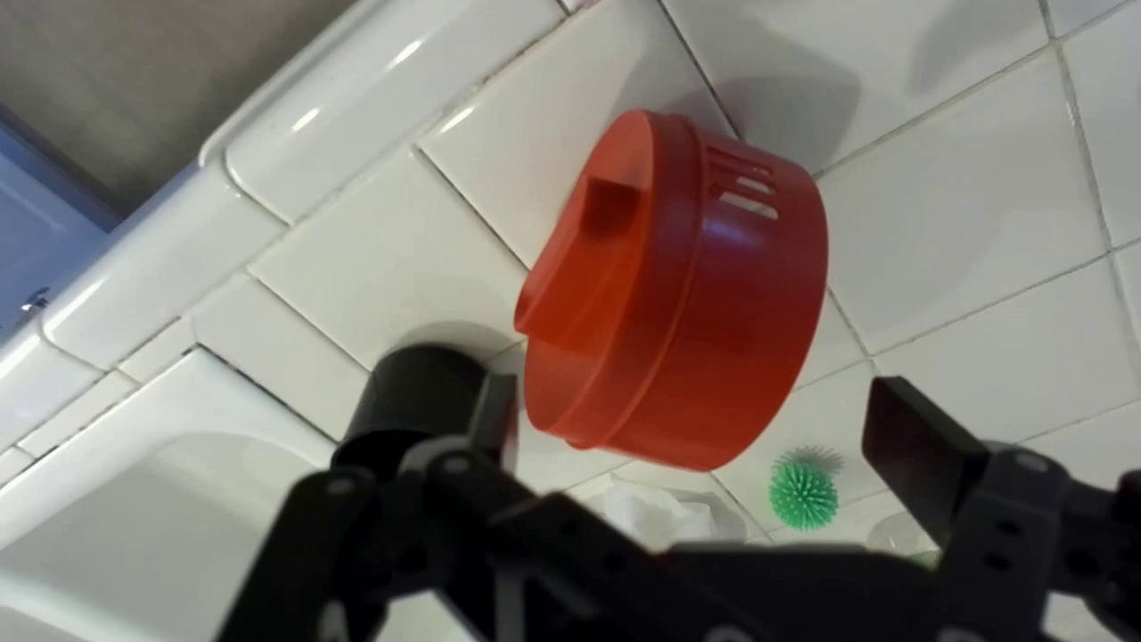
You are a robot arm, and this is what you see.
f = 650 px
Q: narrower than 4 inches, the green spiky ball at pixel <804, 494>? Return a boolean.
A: True
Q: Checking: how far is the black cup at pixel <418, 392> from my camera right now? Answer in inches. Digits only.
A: 12.5
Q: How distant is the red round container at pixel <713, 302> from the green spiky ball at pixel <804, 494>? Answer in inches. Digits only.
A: 9.3
